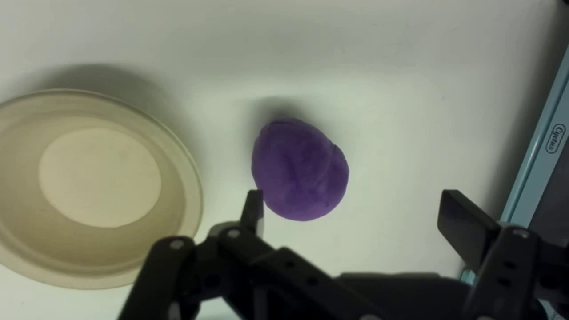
distance from the point at (x=184, y=259) to the point at (x=367, y=17) (centimetres): 22.0
distance from the point at (x=174, y=279) to the point at (x=114, y=195) (centimetres): 20.2
depth of the point at (x=114, y=195) (centimetres): 26.3
